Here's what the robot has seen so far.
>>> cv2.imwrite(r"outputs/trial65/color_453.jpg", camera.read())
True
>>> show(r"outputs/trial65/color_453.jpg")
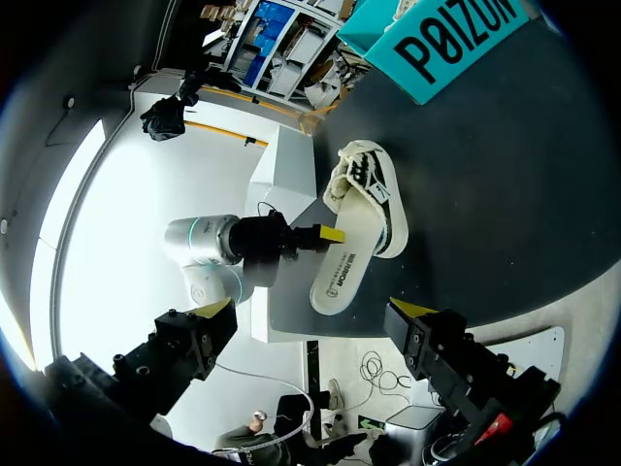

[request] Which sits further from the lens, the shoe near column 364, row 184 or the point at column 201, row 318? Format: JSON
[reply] {"answer": "shoe near column 364, row 184"}
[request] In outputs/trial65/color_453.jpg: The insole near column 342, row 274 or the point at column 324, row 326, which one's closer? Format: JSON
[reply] {"answer": "insole near column 342, row 274"}
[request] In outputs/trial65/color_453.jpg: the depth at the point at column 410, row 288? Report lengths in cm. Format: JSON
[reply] {"answer_cm": 27.9}
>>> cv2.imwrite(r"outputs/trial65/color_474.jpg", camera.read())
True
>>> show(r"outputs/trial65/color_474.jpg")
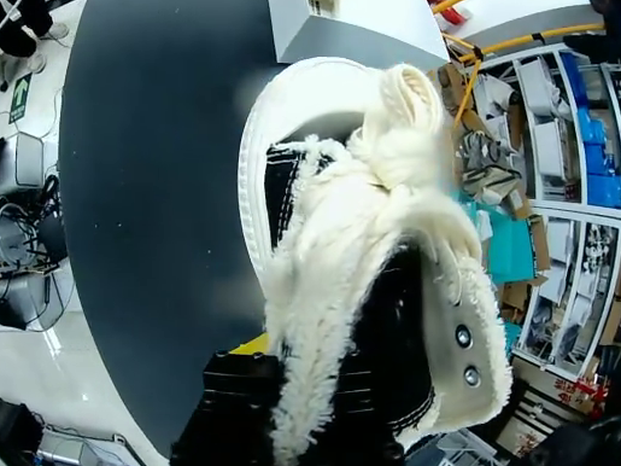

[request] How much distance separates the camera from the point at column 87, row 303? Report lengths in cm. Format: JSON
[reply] {"answer_cm": 27.3}
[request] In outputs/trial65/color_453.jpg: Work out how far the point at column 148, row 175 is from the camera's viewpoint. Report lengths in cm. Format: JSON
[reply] {"answer_cm": 135.0}
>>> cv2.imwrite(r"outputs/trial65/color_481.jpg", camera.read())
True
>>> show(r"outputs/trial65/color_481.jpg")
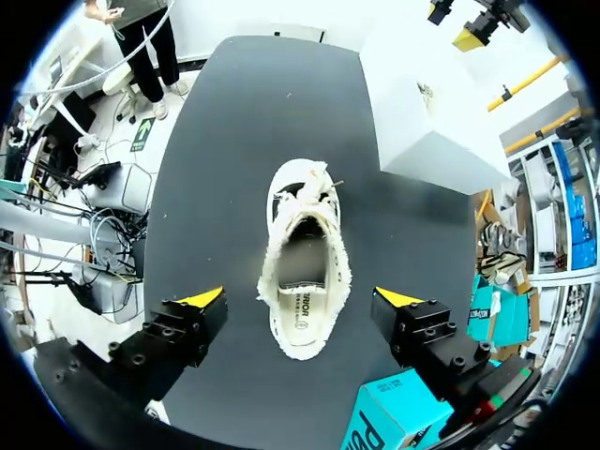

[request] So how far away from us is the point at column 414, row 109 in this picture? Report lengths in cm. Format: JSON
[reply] {"answer_cm": 21.5}
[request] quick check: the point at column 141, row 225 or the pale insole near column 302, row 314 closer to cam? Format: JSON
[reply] {"answer": "pale insole near column 302, row 314"}
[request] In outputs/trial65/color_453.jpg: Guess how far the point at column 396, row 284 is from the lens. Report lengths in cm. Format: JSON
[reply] {"answer_cm": 30.6}
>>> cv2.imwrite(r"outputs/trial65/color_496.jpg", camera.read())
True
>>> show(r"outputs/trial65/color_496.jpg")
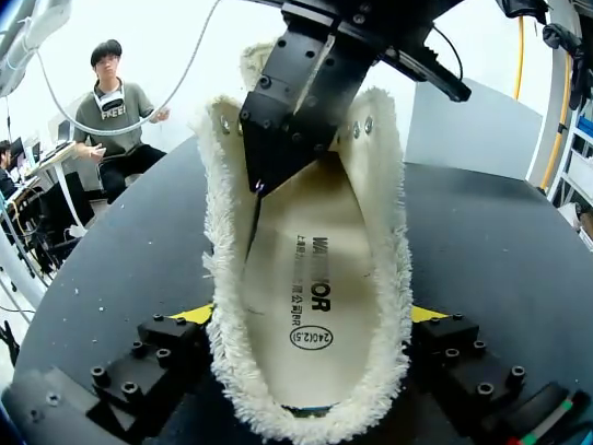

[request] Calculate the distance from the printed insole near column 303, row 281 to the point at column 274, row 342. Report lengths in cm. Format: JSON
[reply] {"answer_cm": 3.4}
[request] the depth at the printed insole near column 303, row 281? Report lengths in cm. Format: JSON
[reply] {"answer_cm": 10.6}
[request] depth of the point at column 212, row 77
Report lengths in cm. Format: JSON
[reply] {"answer_cm": 122.1}
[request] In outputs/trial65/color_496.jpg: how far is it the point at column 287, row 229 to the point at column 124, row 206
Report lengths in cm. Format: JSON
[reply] {"answer_cm": 21.4}
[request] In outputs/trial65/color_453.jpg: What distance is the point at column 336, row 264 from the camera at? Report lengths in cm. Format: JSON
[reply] {"answer_cm": 29.1}
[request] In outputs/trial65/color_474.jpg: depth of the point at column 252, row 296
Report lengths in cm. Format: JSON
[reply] {"answer_cm": 38.8}
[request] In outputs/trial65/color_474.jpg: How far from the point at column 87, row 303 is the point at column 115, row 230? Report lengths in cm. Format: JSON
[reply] {"answer_cm": 13.6}
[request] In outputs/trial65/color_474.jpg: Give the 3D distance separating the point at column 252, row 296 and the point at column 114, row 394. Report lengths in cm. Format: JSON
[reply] {"answer_cm": 39.8}
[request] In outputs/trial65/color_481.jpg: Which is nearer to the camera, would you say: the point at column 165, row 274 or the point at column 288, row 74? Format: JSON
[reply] {"answer": "point at column 165, row 274"}
